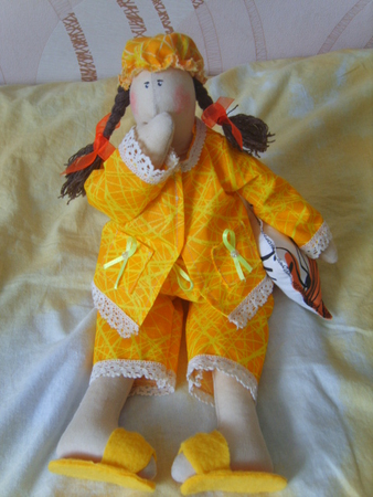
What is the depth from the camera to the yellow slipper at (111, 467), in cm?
47.5
